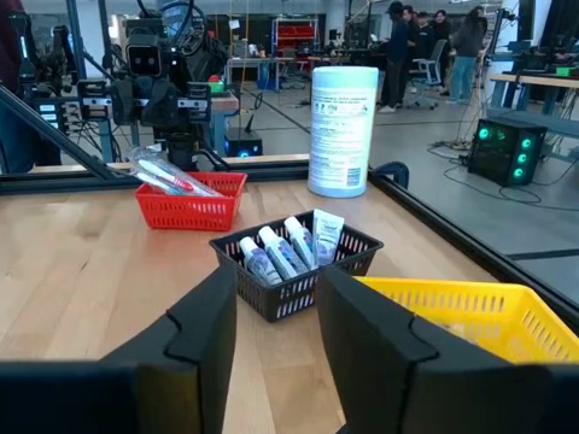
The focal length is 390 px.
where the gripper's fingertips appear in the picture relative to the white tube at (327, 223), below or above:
Below
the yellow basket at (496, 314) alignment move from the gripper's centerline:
Right by 20.6 centimetres / down by 14.1 centimetres
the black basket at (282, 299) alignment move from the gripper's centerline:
Right by 2.5 centimetres / down by 14.6 centimetres
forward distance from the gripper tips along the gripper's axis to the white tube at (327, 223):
32.0 centimetres
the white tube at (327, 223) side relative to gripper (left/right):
Right
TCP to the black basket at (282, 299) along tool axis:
21.8 centimetres
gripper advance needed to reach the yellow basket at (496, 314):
18.7 centimetres
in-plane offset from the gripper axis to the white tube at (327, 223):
Right by 8.4 centimetres / down by 11.1 centimetres
